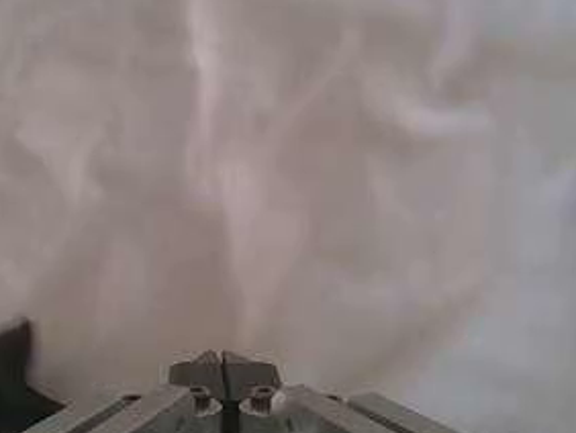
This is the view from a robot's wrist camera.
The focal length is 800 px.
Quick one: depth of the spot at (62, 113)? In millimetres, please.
605
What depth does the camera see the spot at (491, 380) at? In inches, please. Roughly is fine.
11
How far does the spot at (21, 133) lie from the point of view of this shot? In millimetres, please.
607
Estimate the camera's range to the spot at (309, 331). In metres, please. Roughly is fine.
0.34
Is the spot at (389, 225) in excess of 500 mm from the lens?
No
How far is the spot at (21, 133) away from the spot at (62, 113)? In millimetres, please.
37
